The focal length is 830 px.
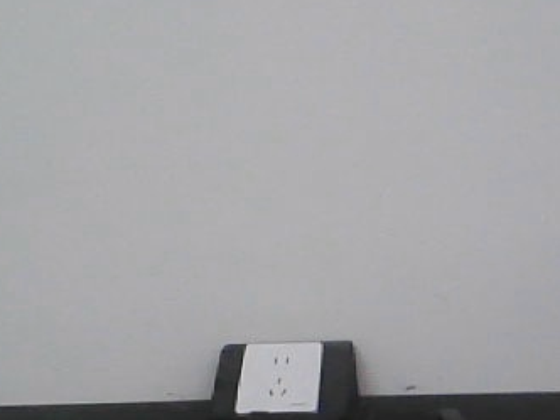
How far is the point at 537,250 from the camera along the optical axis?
0.805m

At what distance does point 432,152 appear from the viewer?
2.637 feet

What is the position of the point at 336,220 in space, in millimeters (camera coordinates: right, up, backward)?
(57, -10, -841)

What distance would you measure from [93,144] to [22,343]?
249mm

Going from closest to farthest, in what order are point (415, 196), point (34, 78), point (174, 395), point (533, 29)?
point (533, 29) < point (415, 196) < point (34, 78) < point (174, 395)

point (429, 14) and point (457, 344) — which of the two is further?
point (457, 344)

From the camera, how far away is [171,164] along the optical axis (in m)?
0.864

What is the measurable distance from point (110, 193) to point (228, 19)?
0.721ft

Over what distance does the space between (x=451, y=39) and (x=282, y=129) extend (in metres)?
0.184

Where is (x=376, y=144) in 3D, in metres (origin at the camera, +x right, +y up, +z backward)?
(0.095, 0.065, -0.814)

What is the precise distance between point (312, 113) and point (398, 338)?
0.250 meters

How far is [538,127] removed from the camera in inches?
30.57

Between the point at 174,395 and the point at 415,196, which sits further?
the point at 174,395

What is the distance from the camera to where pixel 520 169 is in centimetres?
79.0

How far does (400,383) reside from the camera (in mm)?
872

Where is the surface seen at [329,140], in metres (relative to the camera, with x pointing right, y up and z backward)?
(0.049, 0.068, -0.823)

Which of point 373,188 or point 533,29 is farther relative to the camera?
point 373,188

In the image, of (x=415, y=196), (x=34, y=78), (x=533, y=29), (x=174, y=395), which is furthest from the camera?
(x=174, y=395)

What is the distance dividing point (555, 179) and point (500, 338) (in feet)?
0.570

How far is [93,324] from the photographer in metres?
0.929

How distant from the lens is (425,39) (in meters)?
0.780

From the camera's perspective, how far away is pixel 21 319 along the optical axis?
946mm

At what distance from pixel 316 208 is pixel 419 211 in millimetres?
104
